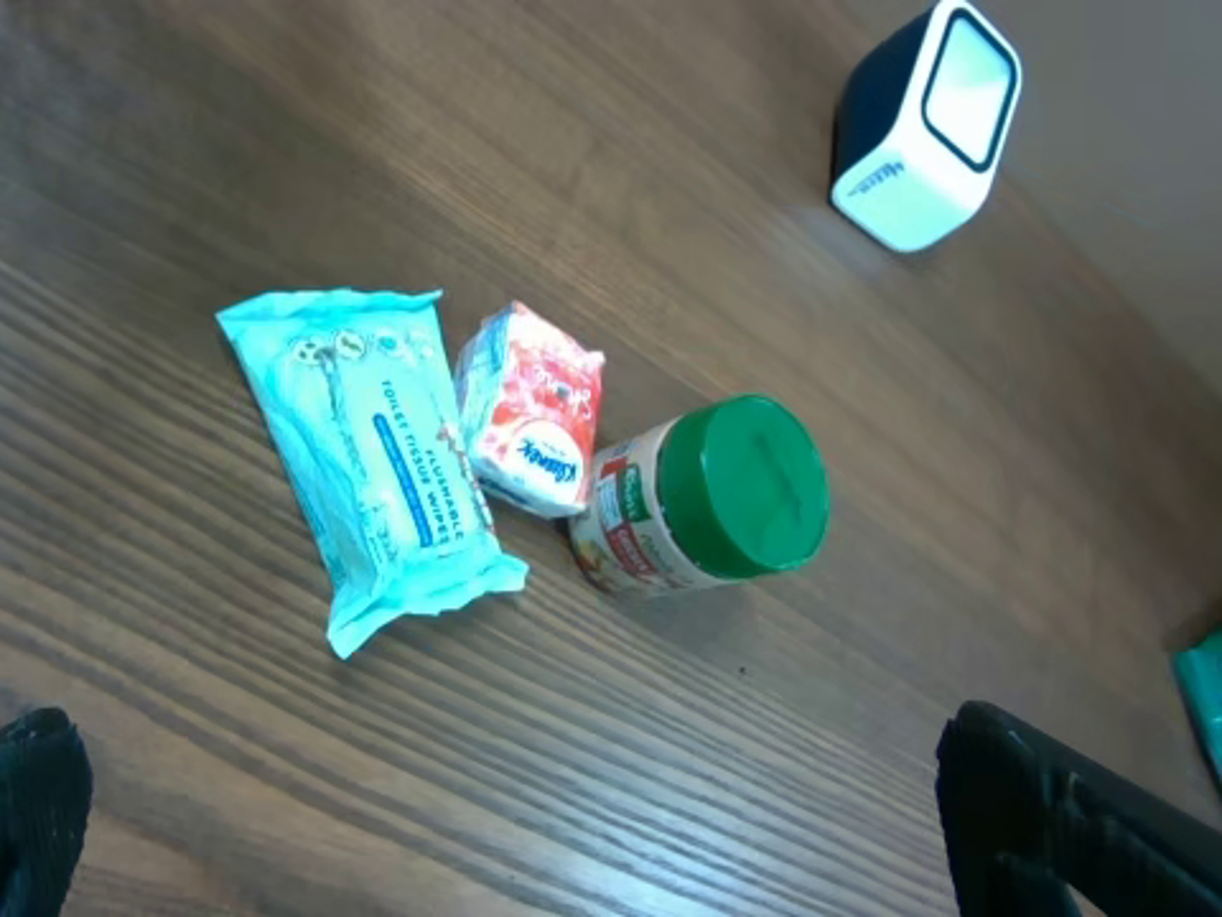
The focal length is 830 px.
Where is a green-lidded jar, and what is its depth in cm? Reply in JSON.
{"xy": [703, 518], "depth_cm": 28.5}
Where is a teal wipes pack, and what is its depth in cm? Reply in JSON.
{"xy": [342, 352], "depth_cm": 28.4}
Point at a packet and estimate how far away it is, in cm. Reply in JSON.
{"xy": [528, 373], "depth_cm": 31.8}
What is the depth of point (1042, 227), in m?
0.691
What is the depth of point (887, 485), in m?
0.481
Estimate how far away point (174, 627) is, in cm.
26.1
